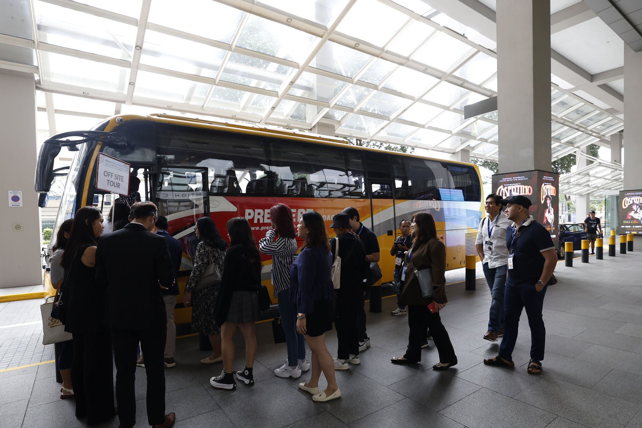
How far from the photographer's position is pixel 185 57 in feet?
35.7

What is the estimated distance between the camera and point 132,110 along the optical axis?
12721mm

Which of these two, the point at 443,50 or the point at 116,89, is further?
the point at 443,50

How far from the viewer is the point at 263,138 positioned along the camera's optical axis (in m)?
6.22

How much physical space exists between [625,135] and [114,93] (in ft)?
64.9

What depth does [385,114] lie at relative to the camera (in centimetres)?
1608

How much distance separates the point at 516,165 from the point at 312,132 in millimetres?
9121

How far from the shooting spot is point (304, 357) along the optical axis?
411 cm

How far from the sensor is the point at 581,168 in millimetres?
26459

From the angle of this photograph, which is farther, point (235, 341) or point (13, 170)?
point (13, 170)

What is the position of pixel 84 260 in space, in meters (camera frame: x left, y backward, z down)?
(1.97, -2.99, 0.39)

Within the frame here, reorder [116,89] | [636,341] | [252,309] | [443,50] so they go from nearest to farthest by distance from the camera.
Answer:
[252,309] < [636,341] < [116,89] < [443,50]

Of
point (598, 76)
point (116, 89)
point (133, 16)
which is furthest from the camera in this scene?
point (598, 76)

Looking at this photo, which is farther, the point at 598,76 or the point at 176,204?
the point at 598,76

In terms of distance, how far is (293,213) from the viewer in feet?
21.3

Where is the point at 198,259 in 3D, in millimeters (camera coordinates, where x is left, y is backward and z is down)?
(1364, -4019, 511)

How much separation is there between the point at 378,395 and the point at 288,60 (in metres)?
10.8

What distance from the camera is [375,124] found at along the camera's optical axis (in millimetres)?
16606

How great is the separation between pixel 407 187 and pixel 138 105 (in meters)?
9.41

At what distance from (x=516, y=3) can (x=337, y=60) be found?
221 inches

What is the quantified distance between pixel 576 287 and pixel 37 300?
40.2 feet

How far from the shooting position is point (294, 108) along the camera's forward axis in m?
14.5

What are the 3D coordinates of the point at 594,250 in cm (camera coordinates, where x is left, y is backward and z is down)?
(-1191, -1571, 161)
